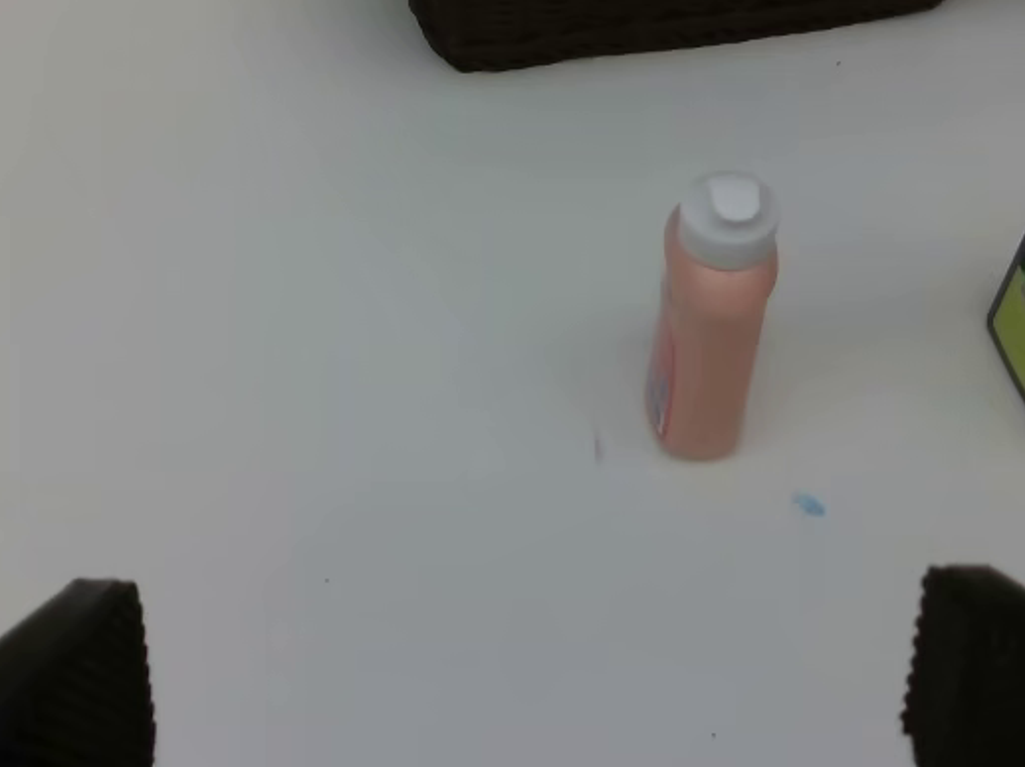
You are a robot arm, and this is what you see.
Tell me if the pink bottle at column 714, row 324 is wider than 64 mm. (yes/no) no
